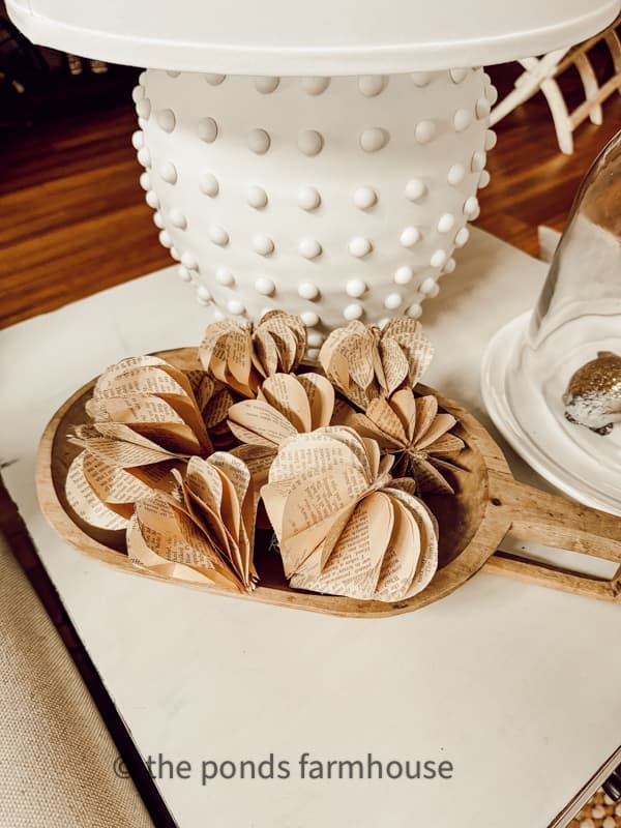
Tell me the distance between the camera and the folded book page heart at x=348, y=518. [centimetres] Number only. 47.7
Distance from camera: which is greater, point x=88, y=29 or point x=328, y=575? point x=328, y=575
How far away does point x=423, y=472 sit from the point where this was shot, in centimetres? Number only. 54.2
